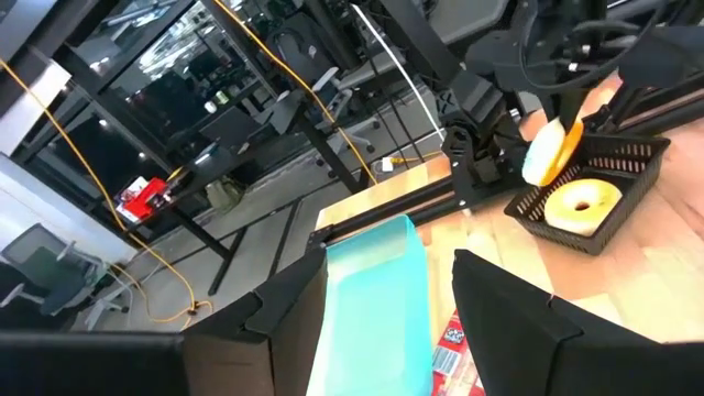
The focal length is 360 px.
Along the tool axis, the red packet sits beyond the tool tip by one hundred ninety-five millimetres.
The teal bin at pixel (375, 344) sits four hundred eleven millimetres from the gripper's fingertips.
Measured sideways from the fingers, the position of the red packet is ninety-six millimetres right.
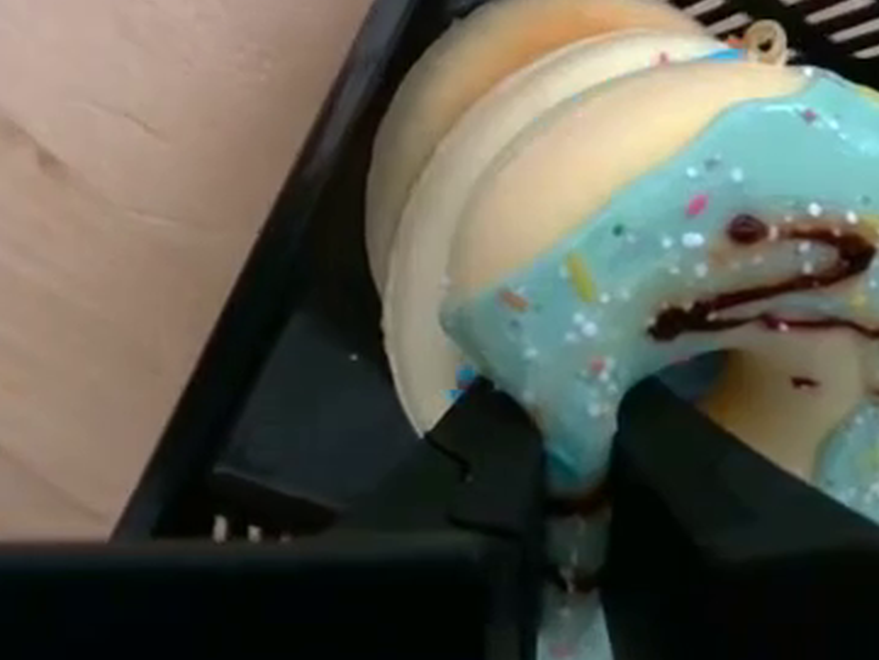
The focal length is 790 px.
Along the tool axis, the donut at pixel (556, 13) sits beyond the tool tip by forty-two millimetres.
